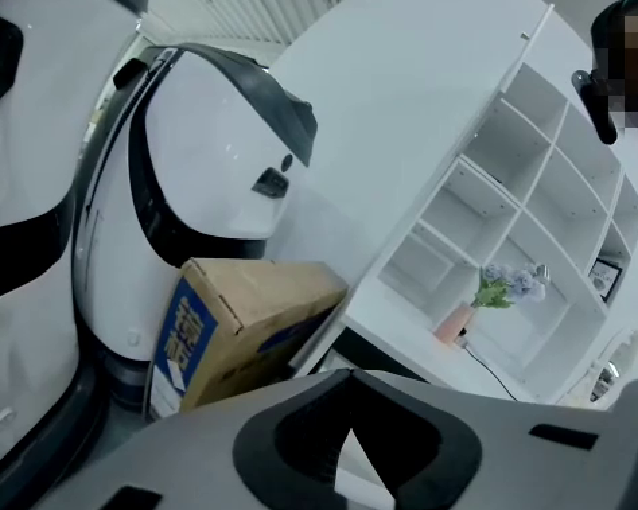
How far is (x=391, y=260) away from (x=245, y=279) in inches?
21.73

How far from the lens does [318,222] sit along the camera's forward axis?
812 millimetres

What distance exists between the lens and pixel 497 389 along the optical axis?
32.9 centimetres

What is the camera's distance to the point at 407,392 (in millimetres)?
68

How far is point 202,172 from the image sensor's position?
1.222 feet

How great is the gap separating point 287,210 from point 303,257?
0.21 meters

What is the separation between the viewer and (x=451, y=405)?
52mm

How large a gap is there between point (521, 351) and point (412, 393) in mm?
1045

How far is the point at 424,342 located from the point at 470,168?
49.6 cm

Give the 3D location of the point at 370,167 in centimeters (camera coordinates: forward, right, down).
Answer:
(74.9, 19.5, -34.5)

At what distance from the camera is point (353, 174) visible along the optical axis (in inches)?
30.30

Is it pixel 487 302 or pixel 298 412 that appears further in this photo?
pixel 487 302

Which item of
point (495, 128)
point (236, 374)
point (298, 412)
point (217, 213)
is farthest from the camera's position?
point (495, 128)

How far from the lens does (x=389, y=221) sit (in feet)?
2.41

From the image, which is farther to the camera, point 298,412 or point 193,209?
point 193,209

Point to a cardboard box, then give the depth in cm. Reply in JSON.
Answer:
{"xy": [236, 326], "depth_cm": 25.7}

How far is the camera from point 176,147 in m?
0.34

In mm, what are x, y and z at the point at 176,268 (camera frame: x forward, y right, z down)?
(428, -327, 26)
